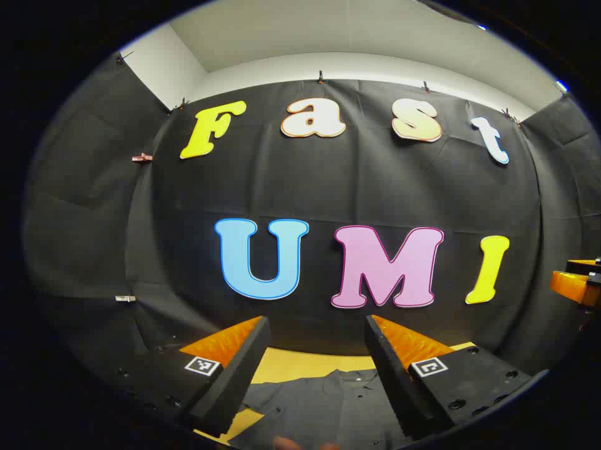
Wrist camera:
1. What depth does the camera see the yellow table at column 294, row 363 at?
a: 61 mm
b: 131 mm
c: 283 mm
d: 612 mm
d
2. what depth is the spot at column 253, row 302 at
a: 1833 mm
b: 666 mm
c: 933 mm
d: 1308 mm
b
3. Of the spot at column 209, row 115 and the spot at column 354, row 199, which is a longer way from the camera?
a: the spot at column 354, row 199
b: the spot at column 209, row 115
b
